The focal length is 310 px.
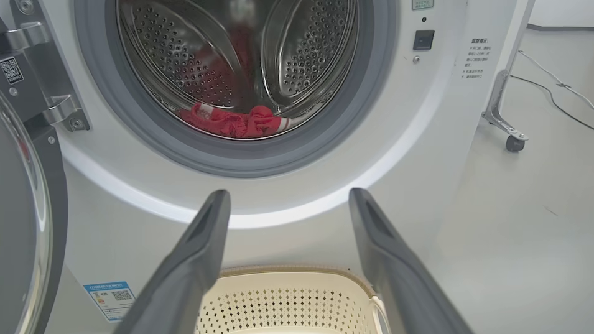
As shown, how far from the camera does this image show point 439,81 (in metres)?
0.329

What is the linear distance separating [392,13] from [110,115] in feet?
0.980

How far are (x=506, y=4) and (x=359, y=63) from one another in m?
0.148

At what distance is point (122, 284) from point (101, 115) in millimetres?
263

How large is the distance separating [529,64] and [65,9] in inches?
78.73

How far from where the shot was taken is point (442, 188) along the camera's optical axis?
41.8 centimetres

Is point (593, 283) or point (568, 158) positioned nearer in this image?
point (593, 283)

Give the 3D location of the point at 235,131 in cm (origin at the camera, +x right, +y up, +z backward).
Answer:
(-8.6, 4.9, -42.0)

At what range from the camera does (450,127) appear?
35.7cm

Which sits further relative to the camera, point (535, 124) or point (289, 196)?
point (535, 124)

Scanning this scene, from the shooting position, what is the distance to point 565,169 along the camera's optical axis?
87.0cm

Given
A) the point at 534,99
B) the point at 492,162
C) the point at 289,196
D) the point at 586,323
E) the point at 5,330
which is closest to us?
the point at 5,330

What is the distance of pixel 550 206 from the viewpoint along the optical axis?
29.53 inches

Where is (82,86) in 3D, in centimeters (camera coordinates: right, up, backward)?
(-20.7, 7.7, -27.3)

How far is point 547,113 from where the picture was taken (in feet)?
3.721

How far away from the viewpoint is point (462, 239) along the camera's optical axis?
0.665 m

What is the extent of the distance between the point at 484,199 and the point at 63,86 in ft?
2.828

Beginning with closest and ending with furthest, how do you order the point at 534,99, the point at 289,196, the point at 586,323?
1. the point at 289,196
2. the point at 586,323
3. the point at 534,99

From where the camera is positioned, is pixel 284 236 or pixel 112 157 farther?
pixel 284 236

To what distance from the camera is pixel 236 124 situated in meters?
0.420

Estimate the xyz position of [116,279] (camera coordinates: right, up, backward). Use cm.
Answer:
(-25.2, -15.8, -41.9)

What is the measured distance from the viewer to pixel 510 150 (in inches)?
37.00

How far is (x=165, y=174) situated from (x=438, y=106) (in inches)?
12.67
